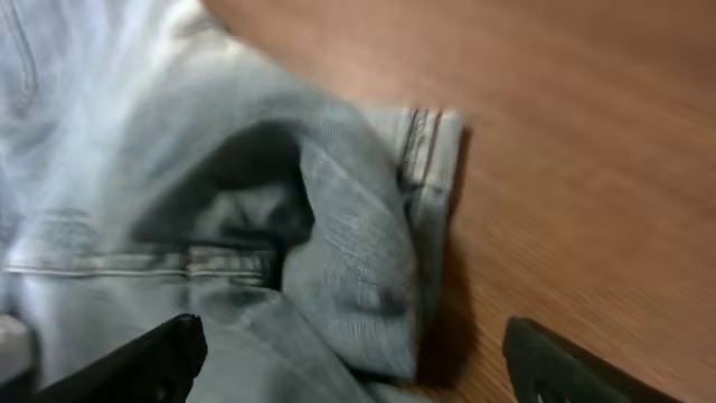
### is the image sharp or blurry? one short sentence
The image is fairly blurry, with soft detail throughout.

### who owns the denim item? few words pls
Can't tell from the photo.

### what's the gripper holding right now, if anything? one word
Nothing

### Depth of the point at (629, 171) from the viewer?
5.2 inches.

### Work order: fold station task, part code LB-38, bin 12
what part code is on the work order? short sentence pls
The part code is LB-38.

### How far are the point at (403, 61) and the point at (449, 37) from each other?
0.9 inches.

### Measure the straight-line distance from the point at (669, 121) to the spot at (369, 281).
4.9 inches.

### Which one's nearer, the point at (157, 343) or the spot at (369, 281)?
The point at (157, 343).

